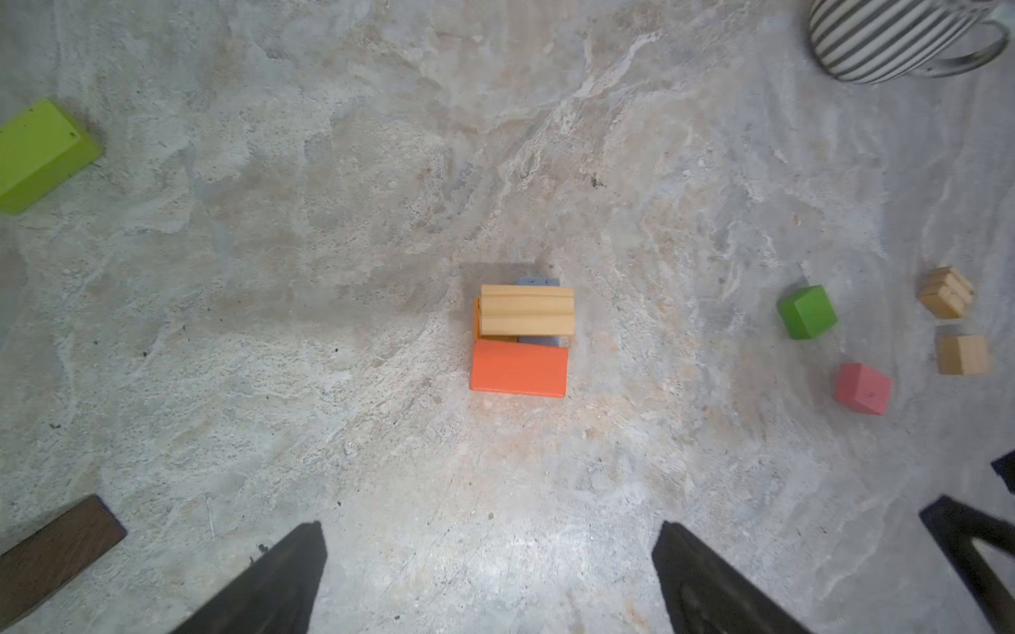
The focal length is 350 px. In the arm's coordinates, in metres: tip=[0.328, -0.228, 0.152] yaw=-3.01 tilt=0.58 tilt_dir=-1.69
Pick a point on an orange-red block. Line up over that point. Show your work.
Orange-red block: at (518, 366)
Going straight down, the gripper lands at: (452, 440)
Offset right in the picture ≈ 0.038 m
Offset up in the picture ≈ 0.046 m
Picture right, in the arm's axes = (cos(yaw), sin(yaw)) = (cos(-3.01), sin(-3.01)) = (-0.991, -0.131)
Picture up, in the arm's axes = (-sin(yaw), cos(yaw)) = (0.131, -0.991)
Move = offset right × picture right + offset up × picture up = 0.038 × (-0.991, -0.131) + 0.046 × (0.131, -0.991) = (-0.032, -0.051) m
Goal = tip + move = (0.328, -0.228) + (-0.032, -0.051) = (0.296, -0.279) m
Distance to move = √((-0.032)² + (-0.051)²) = 0.060 m
Lined up already (within 0.02 m)? 0.060 ≥ 0.02, so no
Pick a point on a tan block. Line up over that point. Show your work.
Tan block: at (527, 310)
Going straight down, the gripper lands at: (452, 440)
Offset right in the picture ≈ 0.045 m
Offset up in the picture ≈ 0.079 m
Picture right, in the arm's axes = (cos(yaw), sin(yaw)) = (cos(-3.01), sin(-3.01)) = (-0.991, -0.131)
Picture up, in the arm's axes = (-sin(yaw), cos(yaw)) = (0.131, -0.991)
Move = offset right × picture right + offset up × picture up = 0.045 × (-0.991, -0.131) + 0.079 × (0.131, -0.991) = (-0.034, -0.084) m
Goal = tip + move = (0.328, -0.228) + (-0.034, -0.084) = (0.294, -0.312) m
Distance to move = √((-0.034)² + (-0.084)²) = 0.091 m
Lined up already (within 0.02 m)? 0.091 ≥ 0.02, so no
